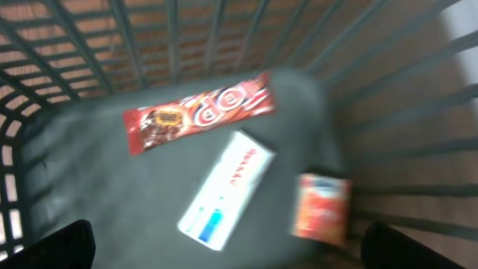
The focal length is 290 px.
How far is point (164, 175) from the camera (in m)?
0.325
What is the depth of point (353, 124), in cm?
32.6
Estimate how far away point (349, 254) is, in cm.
31.0
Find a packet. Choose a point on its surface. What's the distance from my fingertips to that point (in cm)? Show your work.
Where the fingertips would meet: at (223, 236), depth ≈ 9.5 cm
Packet: at (159, 123), depth ≈ 32.0 cm
Ahead = object depth - fingertip depth = 32.0 - 9.5 = 22.5 cm
Right of the fingertips ≈ -7.3 cm
Down from the fingertips ≈ -4.8 cm
Total distance = sqrt(ahead^2 + right^2 + down^2) = sqrt(22.5^2 + (-7.3)^2 + (-4.8)^2) = 24.1 cm
